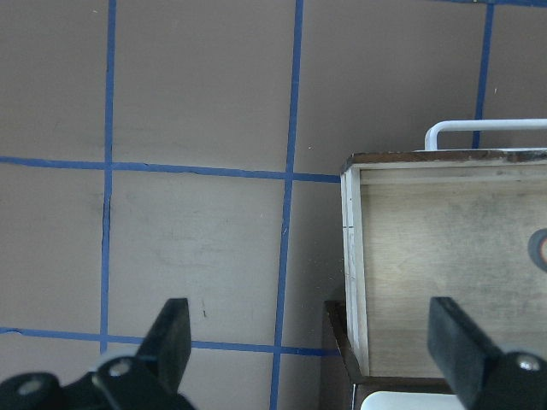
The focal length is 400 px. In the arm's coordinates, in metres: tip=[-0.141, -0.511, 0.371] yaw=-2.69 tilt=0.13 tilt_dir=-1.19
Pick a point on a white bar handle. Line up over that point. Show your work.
White bar handle: at (531, 123)
Going straight down, the gripper lands at: (293, 211)
Error right in the picture ≈ 0.233 m
Error up in the picture ≈ 0.097 m
Picture right, in the arm's axes = (cos(yaw), sin(yaw)) = (cos(-2.69), sin(-2.69)) = (-0.900, -0.436)
Picture up, in the arm's axes = (-sin(yaw), cos(yaw)) = (0.436, -0.900)
Move = error right * picture right + error up * picture up = 0.233 * (-0.900, -0.436) + 0.097 * (0.436, -0.900) = (-0.167, -0.189) m
Goal = tip + move = (-0.141, -0.511) + (-0.167, -0.189) = (-0.308, -0.700) m
Length of the move = sqrt((-0.167)^2 + (-0.189)^2) = 0.252 m
Already lined up (within 0.02 m)? 0.252 >= 0.02, so no
